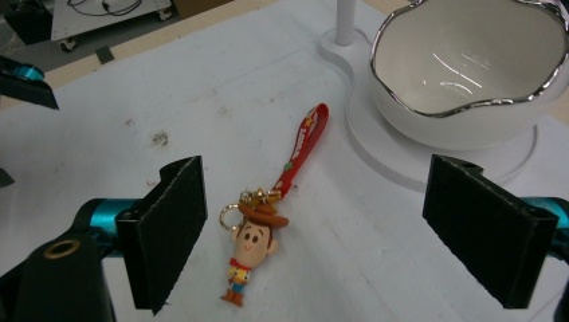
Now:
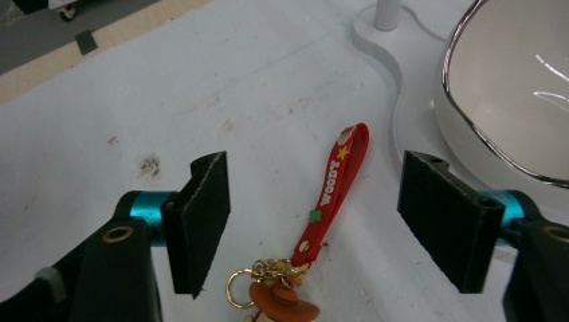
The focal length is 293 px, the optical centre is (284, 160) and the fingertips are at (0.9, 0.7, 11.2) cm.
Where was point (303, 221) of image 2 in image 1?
[279, 171]
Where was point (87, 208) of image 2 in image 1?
[108, 169]
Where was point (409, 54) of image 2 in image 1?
[359, 60]
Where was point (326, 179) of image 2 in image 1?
[297, 141]
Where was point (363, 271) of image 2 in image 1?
[322, 202]
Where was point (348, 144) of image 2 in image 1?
[312, 116]
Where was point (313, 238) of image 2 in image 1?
[286, 178]
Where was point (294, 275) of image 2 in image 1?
[271, 201]
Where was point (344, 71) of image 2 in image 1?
[313, 74]
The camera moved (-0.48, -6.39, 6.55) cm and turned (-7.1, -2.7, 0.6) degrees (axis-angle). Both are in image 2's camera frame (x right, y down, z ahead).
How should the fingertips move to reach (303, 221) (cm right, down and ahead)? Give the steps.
Same point in image 1: (279, 171)
Lens distortion: small
With the camera's turn undone = (279, 171) rotated by (7.1, 2.7, -0.6) degrees = (293, 135)
Shift in y = 135 - 221 = -86 px
Pixels from centre = 135 - 160 = -25 px
Depth = (focal length * move down - pixels from centre * move ahead) / shift = (293 * (-6.39) - (-25) * 6.55) / (-86) = (-1872.27 - (-163.75)) / (-86) = -1708.52 / (-86) = 19.9 cm
Right of the camera = (x - centre x) * depth / focal length = (303 - 284) * 19.9 / 293 = 1.3 cm
Down from the camera = (y - centre y) * depth / focal length = (221 - 160) * 19.9 / 293 = 4.1 cm
Offset = (right, down, depth) - fingertips = (1.3, 4.1, 19.9) - (0.9, 0.7, 11.2) = (0.4, 3.4, 8.7) cm
If I closed now, would that point be between the fingertips? no
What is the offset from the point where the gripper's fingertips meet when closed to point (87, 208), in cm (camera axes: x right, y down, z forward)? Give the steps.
Same point in image 1: (108, 169)
Lens distortion: small
With the camera's turn undone = (108, 169) rotated by (7.1, 2.7, -0.6) degrees = (126, 135)
Shift in y = 135 - 208 = -73 px
Pixels from centre = 135 - 160 = -25 px
Depth = (focal length * move down - pixels from centre * move ahead) / shift = (293 * (-6.39) - (-25) * 6.55) / (-73) = (-1872.27 - (-163.75)) / (-73) = -1708.52 / (-73) = 23.4 cm
Right of the camera: about -15.9 cm
Down from the camera: about 3.9 cm
Offset = (right, down, depth) - fingertips = (-15.9, 3.9, 23.4) - (0.9, 0.7, 11.2) = (-16.8, 3.2, 12.2) cm
If I closed now, would that point be between the fingertips? no
